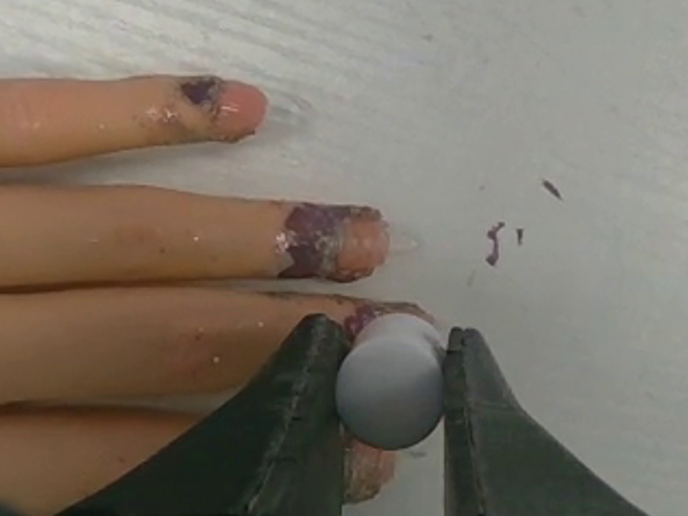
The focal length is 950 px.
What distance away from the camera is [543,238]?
0.619 ft

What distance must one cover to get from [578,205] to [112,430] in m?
0.10

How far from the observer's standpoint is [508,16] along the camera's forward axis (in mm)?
183

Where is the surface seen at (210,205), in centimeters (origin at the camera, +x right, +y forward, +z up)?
(-2.2, 15.9, 0.9)

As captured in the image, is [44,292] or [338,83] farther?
[338,83]

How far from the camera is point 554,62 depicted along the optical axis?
0.608 ft

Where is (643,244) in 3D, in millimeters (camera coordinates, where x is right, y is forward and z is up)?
(63, 193, 3)

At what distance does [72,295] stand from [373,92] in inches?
2.65

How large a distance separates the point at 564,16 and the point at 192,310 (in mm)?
94

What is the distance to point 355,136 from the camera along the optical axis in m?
0.18

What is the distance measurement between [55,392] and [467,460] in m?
0.08

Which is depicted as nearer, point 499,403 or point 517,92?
point 499,403

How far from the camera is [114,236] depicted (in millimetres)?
149

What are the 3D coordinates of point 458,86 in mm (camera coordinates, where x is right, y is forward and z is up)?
(23, 182, 34)

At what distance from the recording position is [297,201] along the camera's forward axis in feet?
0.59

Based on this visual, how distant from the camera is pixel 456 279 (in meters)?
0.19

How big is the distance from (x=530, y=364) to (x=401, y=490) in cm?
3.6

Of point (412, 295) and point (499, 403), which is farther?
point (412, 295)

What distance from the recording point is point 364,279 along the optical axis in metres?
0.18

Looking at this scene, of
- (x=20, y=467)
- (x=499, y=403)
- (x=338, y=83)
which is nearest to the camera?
(x=499, y=403)

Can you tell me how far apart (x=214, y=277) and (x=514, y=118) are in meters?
0.07

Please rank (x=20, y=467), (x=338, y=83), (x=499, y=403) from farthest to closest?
(x=338, y=83)
(x=20, y=467)
(x=499, y=403)

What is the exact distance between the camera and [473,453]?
91 millimetres
